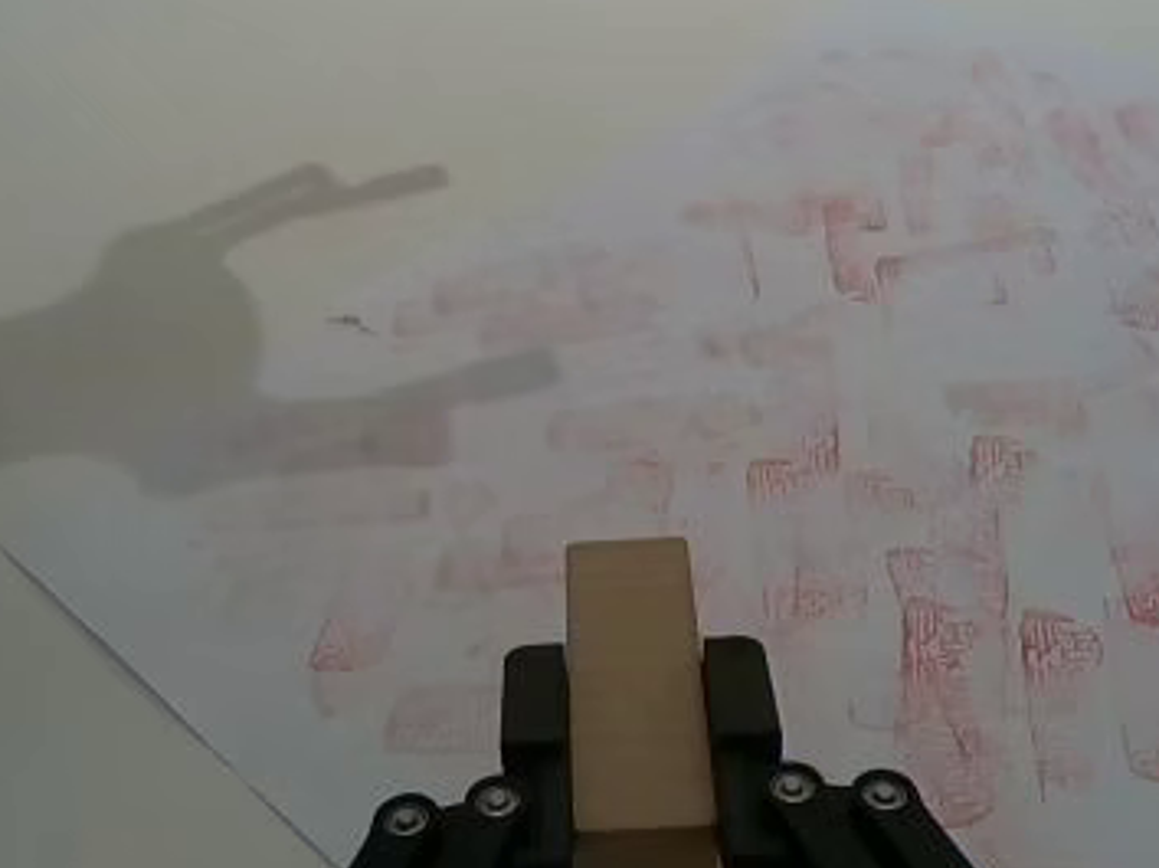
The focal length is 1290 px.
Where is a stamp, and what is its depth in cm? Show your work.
Pixel: (640, 725)
Edge pixels: (566, 743), (707, 737)
Span in the image = √((707 − 566)² + (743 − 737)²) = 141 px
Actual span ≈ 1.7 cm
Distance = focal length × actual span / span in the image = 1290 × 1.7 / 141 = 15.6 cm
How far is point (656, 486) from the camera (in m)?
0.24
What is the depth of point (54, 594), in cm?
22.3
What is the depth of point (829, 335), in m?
0.27
